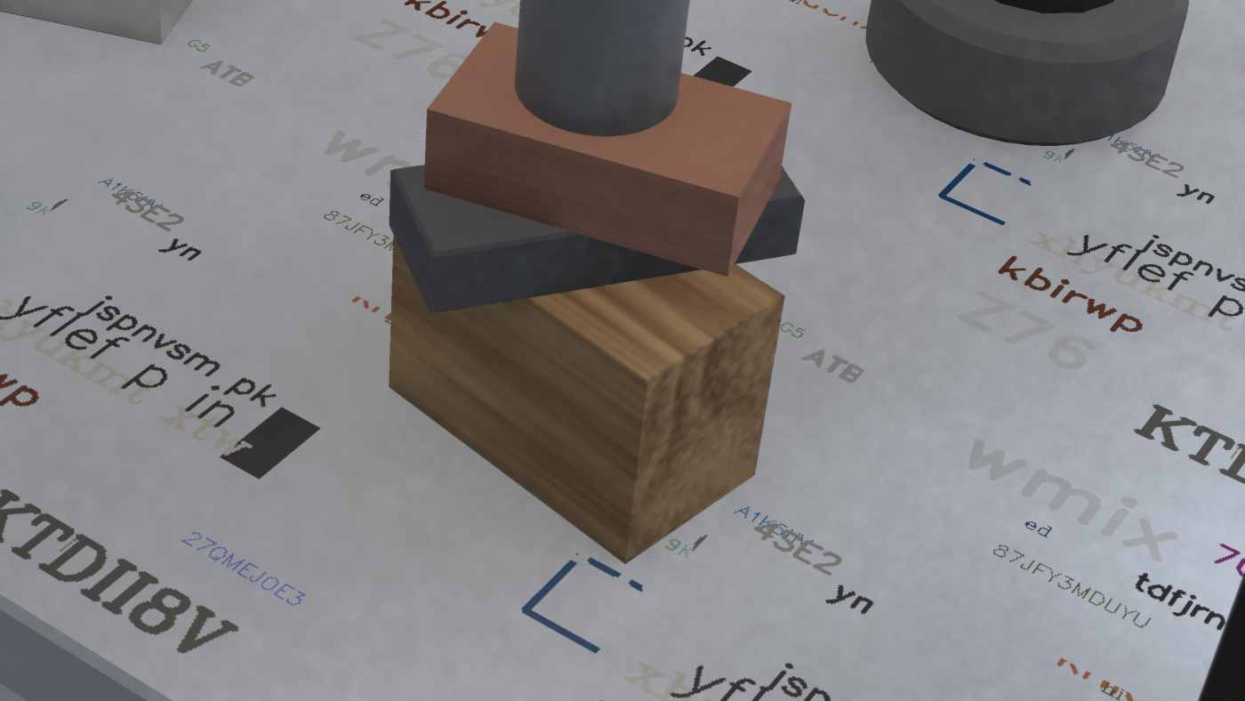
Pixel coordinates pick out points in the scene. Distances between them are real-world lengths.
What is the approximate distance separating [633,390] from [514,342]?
0.037m

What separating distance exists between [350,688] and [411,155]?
0.193 metres

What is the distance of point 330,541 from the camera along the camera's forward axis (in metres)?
0.543

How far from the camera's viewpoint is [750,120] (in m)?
0.519

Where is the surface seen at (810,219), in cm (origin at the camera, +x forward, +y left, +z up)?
(65.1, -5.1, 3.6)

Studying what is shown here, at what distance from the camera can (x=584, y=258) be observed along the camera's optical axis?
52.4 centimetres

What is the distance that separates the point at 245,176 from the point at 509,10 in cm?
11.4

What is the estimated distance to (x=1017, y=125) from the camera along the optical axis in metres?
0.678

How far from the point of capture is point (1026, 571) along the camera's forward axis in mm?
555

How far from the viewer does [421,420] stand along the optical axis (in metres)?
0.576

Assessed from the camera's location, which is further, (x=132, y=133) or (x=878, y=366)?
(x=132, y=133)

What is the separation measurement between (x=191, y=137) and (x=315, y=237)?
0.055 meters

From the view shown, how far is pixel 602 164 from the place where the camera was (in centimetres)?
50.4

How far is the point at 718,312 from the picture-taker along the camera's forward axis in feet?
1.734

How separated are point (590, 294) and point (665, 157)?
0.133 feet

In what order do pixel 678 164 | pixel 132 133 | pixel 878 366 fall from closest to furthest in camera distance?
1. pixel 678 164
2. pixel 878 366
3. pixel 132 133

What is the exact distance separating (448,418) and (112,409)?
0.080m

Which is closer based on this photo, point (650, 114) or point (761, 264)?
point (650, 114)

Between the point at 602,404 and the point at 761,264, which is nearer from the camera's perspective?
the point at 602,404

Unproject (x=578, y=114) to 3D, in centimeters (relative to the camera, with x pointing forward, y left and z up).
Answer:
(50.6, 0.9, 5.0)

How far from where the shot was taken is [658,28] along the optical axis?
0.496 metres

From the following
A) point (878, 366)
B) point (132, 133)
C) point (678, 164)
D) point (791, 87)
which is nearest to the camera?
point (678, 164)

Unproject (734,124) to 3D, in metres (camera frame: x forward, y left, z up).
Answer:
(0.517, -0.024, 0.049)
